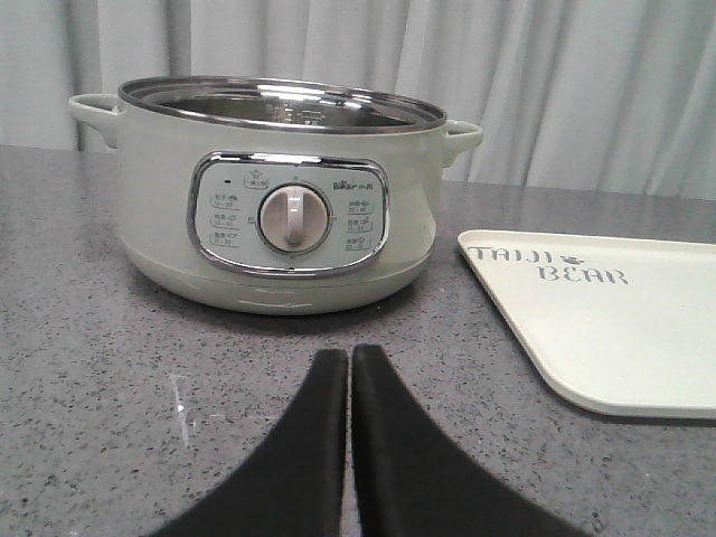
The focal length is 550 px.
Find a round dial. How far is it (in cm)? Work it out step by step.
Location: (294, 213)
Endpoints: (258, 218), (328, 218)
Size in the image = 328 - 258 = 70 px
Real size ≈ 3.9 cm
Distance = focal length × real size / size in the image = 550 × 3.9 / 70 = 30.6 cm
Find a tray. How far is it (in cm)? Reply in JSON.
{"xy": [610, 313], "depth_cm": 41.6}
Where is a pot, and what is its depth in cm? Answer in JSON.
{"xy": [276, 196], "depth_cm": 30.8}
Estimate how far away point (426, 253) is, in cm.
40.8
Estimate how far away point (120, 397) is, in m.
0.288
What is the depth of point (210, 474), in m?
0.246
